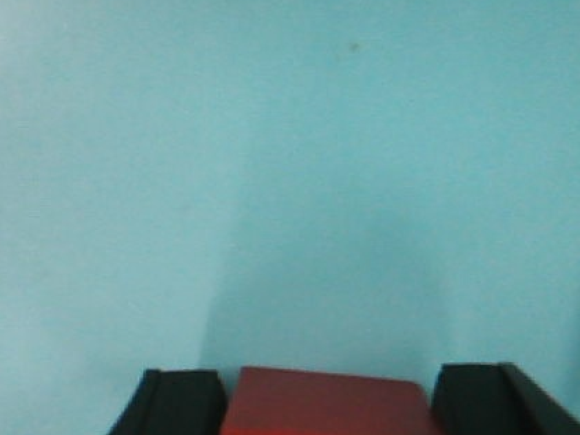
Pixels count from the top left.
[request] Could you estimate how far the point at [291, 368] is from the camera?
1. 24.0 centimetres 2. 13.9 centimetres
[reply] 2
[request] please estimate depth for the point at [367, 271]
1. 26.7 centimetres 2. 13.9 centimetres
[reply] 2
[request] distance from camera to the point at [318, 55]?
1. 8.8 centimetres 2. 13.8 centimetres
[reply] 2
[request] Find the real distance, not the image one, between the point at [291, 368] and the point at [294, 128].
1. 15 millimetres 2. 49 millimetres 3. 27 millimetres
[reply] 2
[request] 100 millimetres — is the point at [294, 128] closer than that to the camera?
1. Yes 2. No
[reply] 2
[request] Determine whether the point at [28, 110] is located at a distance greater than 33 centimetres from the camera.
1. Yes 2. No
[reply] 2
